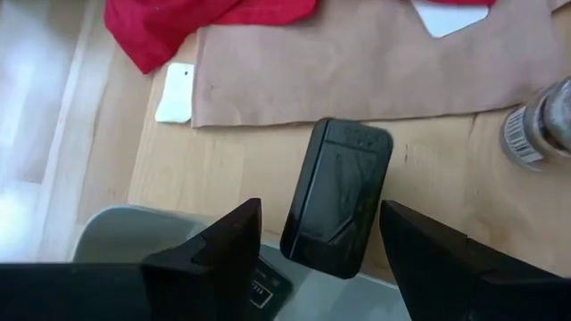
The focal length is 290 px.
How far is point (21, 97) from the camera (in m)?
0.282
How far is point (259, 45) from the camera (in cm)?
21.5
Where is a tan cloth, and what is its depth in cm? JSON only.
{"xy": [358, 61], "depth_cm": 19.3}
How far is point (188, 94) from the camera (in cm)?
22.9
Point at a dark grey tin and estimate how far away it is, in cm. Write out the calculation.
Position in the image: (337, 198)
Endpoints: (316, 269), (358, 122)
Span in the image = sqrt((358 - 316)^2 + (269 - 122)^2) = 153 px
Real span ≈ 5.8 cm
Distance = focal length * real span / span in the image = 290 * 5.8 / 153 = 11.0 cm
